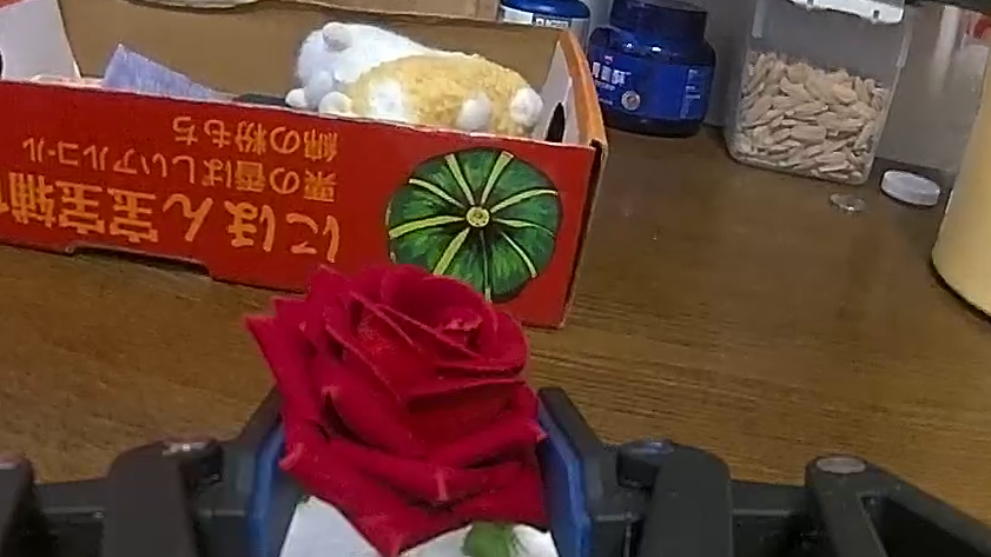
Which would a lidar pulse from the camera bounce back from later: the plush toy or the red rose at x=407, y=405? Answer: the plush toy
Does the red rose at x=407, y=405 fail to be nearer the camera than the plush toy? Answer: no
